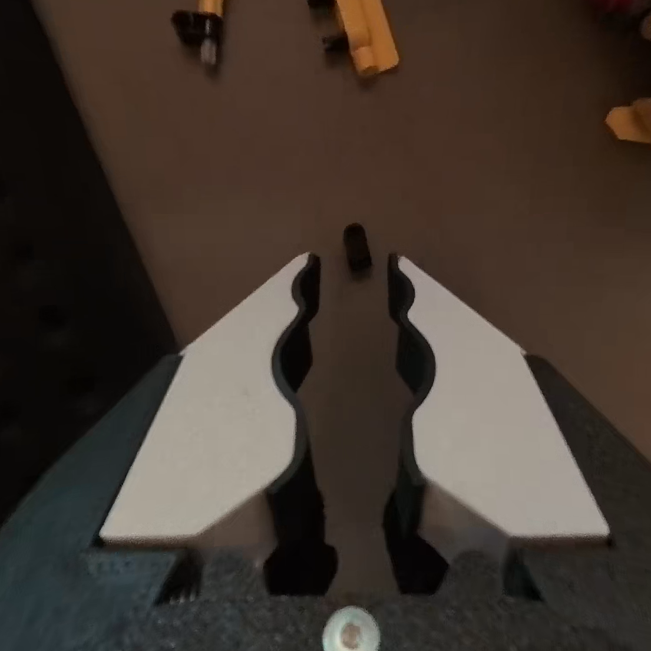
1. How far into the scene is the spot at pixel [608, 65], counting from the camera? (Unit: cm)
15.7
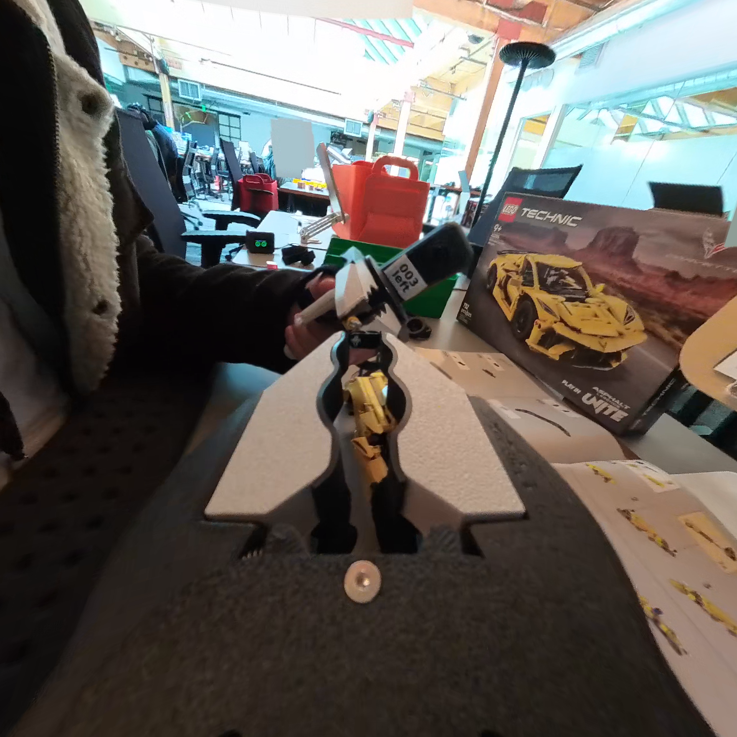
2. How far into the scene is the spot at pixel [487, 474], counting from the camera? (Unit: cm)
7.1
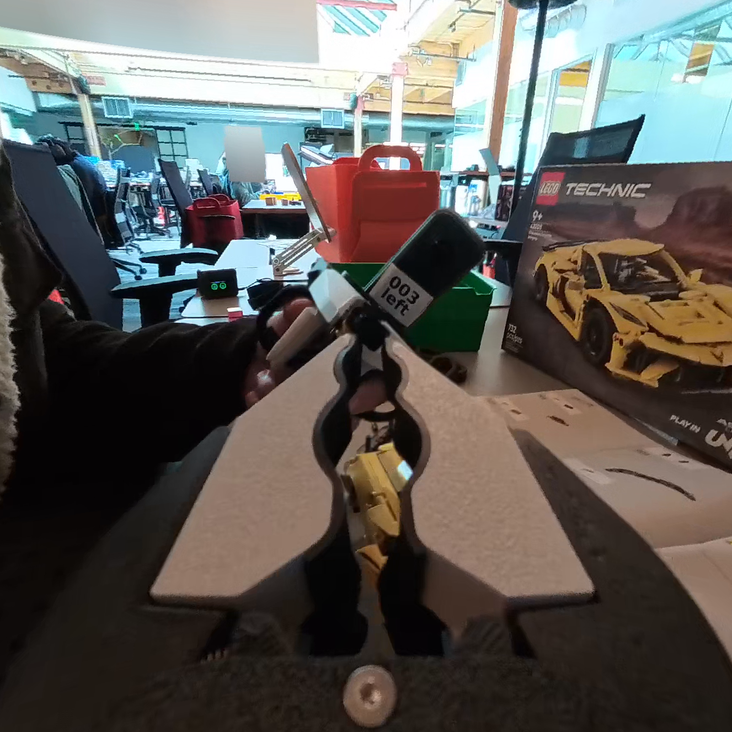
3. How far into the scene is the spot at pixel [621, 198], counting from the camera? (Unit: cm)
49.7
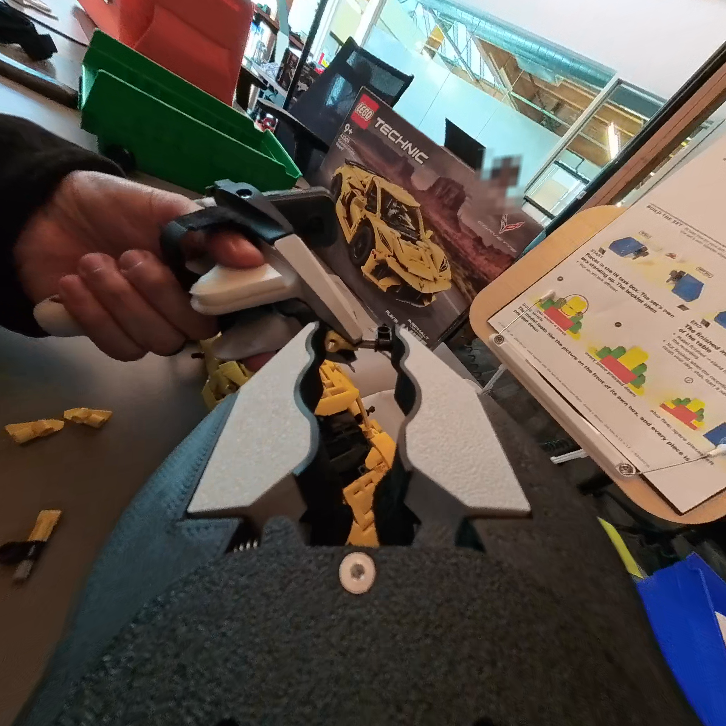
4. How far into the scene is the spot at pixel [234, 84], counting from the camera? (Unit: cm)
89.1
